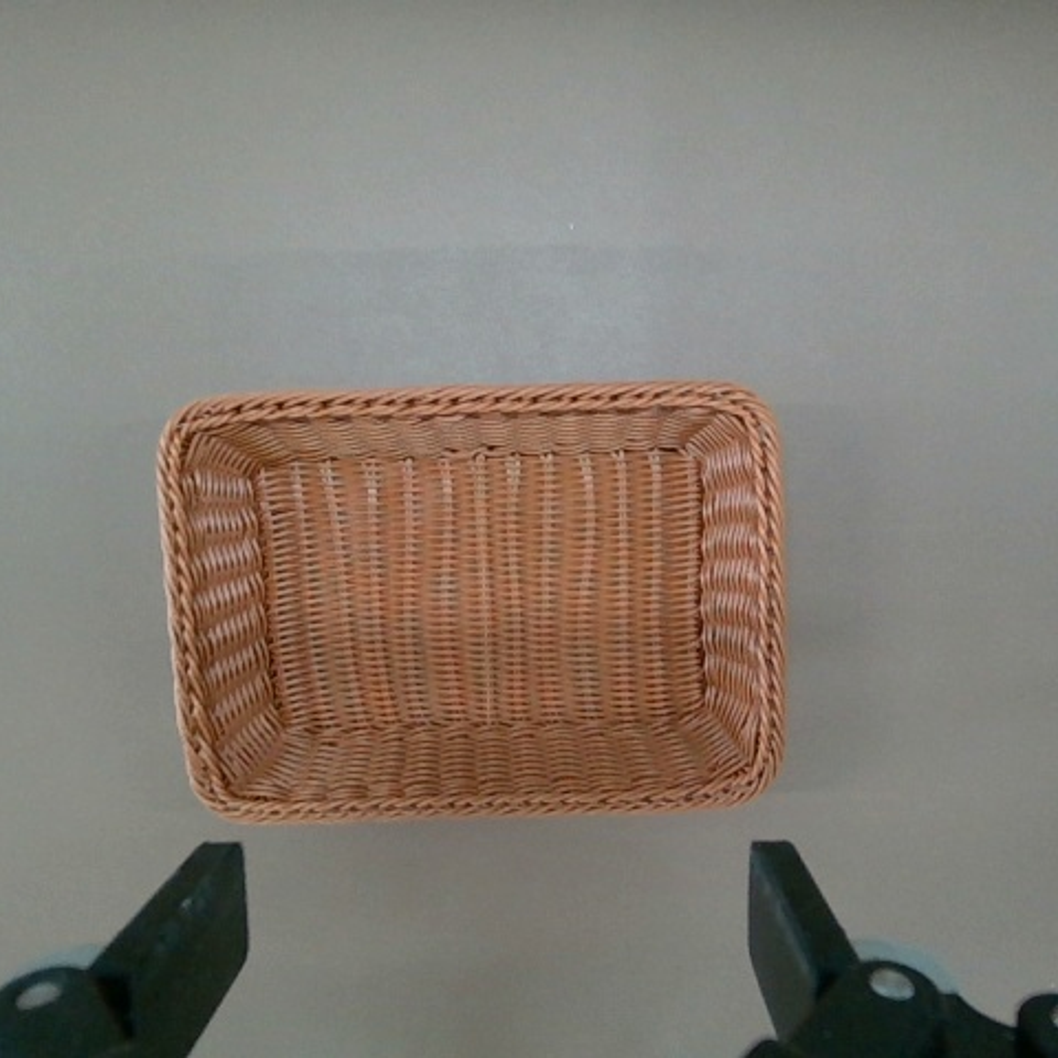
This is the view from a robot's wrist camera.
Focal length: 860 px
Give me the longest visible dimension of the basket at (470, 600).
33.8 centimeters

